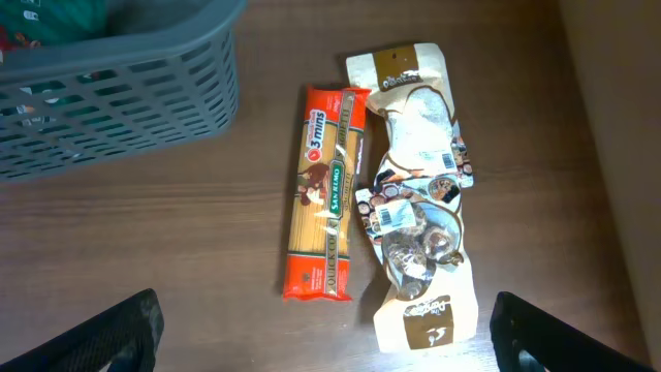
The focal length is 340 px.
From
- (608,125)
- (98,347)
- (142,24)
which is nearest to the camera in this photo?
(98,347)

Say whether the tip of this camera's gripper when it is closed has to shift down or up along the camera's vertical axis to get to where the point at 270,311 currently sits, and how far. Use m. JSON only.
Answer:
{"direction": "down", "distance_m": 0.133}

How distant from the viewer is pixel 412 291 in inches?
17.23

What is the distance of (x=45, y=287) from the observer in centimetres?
41.9

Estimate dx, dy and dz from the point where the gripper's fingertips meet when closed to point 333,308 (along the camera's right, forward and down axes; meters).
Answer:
(0.008, 0.360, 0.132)

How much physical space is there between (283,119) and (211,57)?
0.226 metres

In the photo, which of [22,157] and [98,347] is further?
[22,157]

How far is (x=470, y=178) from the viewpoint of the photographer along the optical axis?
497 millimetres

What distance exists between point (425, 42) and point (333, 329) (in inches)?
18.40

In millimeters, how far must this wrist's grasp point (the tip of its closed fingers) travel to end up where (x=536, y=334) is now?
51

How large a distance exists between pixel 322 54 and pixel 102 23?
0.306 m

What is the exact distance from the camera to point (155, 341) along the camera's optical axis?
9.4 cm

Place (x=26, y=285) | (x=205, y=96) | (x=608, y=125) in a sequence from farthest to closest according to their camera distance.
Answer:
(x=608, y=125)
(x=26, y=285)
(x=205, y=96)

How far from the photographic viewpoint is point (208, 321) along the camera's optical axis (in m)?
0.433

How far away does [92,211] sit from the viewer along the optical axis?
0.443 meters

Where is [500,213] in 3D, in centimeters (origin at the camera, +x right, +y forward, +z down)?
(26.4, 51.0, 4.3)

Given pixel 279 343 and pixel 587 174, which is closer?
pixel 279 343

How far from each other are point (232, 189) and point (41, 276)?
0.259 metres

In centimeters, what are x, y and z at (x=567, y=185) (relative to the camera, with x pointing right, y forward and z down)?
(38.4, 53.2, 0.0)

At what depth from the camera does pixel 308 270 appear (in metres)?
0.424

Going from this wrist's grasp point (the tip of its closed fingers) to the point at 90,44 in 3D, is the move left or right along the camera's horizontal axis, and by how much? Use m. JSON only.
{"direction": "left", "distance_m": 0.145}

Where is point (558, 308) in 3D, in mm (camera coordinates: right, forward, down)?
(342, 492, 182)

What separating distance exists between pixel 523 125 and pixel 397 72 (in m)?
0.229

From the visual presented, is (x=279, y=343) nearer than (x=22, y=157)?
No

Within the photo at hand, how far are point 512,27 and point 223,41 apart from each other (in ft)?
1.758

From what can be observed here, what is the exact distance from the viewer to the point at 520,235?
50.7 centimetres

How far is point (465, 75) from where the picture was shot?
0.550 metres
